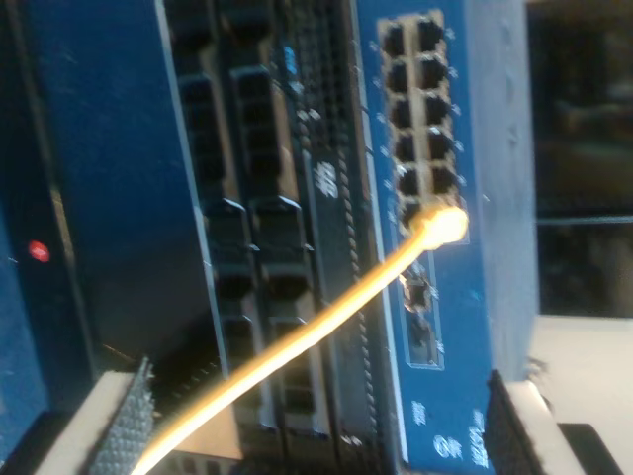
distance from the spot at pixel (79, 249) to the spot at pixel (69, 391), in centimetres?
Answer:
8.6 cm
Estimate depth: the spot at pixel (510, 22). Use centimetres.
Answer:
34.6 cm
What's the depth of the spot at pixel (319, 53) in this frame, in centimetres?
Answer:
24.6 cm
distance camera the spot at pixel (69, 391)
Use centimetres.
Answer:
36.0 cm
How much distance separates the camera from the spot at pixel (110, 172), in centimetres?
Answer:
42.2 cm
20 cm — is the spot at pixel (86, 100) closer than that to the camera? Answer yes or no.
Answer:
no
